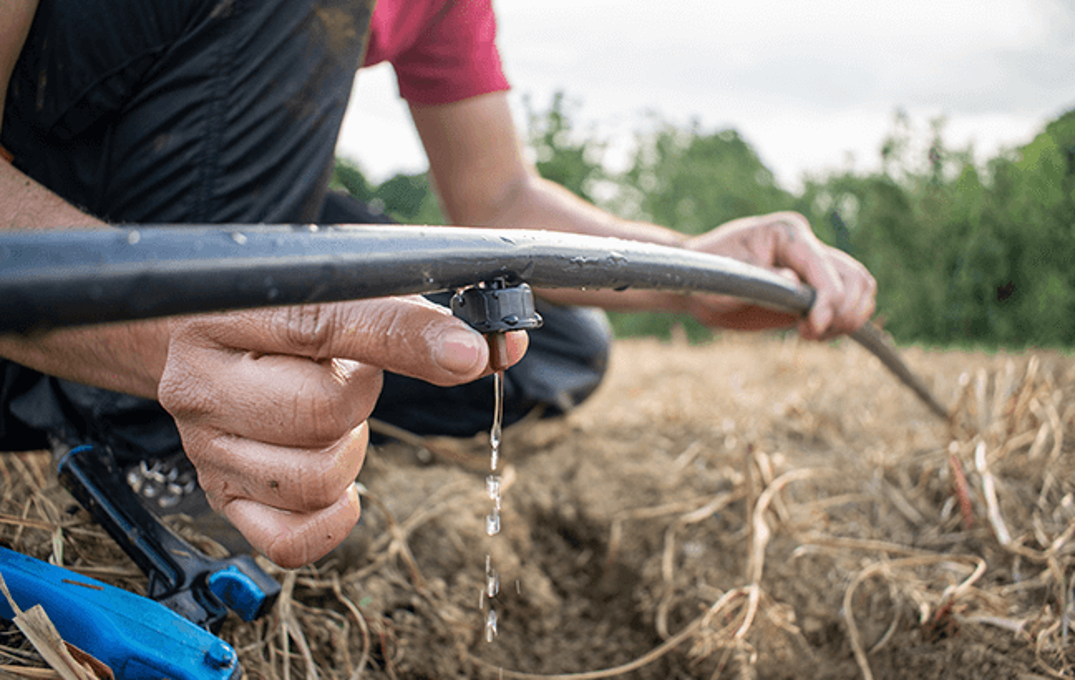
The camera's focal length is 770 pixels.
distance between the stream of water droplets located at (496, 498) and the blue handle tool located at (166, 548): 5.0 inches
direct distance the point at (2, 176)–the point at (184, 501): 5.8 inches
depth to the stream of water droplets located at (496, 498): 9.7 inches
distance between the point at (267, 193) and the point at (229, 12): 2.8 inches
